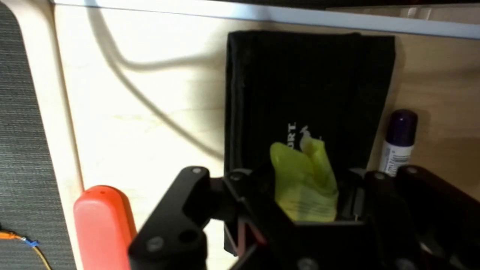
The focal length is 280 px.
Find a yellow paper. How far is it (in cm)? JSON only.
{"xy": [305, 184], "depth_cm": 13.8}
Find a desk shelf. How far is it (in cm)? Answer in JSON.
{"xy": [131, 146], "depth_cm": 20.5}
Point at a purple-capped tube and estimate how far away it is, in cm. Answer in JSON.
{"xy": [399, 144], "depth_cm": 18.4}
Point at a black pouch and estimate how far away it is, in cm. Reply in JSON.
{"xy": [311, 83], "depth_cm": 16.6}
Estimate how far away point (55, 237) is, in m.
1.191
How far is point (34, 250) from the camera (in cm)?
121.4
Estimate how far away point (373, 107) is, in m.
0.176
